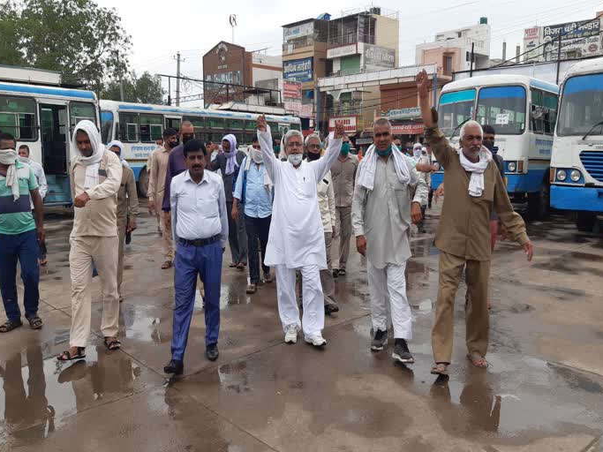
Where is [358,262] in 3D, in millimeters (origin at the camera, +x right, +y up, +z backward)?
(879, -561, -8006)

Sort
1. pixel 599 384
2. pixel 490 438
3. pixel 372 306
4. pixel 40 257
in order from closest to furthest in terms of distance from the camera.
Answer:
pixel 490 438 < pixel 599 384 < pixel 372 306 < pixel 40 257

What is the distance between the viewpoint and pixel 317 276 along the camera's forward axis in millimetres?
4582

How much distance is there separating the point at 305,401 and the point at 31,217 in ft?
10.8

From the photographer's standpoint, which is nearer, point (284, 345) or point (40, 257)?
point (284, 345)

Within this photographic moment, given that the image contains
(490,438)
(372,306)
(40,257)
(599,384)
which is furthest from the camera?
(40,257)

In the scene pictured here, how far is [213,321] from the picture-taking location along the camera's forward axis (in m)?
4.28

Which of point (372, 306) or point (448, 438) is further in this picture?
point (372, 306)

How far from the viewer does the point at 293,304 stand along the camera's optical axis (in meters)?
4.66

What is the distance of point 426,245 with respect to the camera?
9237 mm

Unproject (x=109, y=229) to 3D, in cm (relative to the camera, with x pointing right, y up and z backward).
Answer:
(-164, -3, -445)

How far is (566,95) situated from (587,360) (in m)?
7.07

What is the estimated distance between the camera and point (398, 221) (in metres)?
4.30

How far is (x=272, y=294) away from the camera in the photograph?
624cm

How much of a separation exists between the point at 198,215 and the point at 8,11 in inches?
1533

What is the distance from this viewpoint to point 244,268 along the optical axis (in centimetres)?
756

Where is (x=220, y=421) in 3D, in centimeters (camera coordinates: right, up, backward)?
(-51, -124, -331)

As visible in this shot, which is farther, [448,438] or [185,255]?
[185,255]

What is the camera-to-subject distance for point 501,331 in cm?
493

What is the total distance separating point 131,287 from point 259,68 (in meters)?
51.3

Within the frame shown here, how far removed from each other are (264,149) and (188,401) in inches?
82.5

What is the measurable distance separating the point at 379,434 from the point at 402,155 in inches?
87.5

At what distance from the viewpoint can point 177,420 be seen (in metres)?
3.32
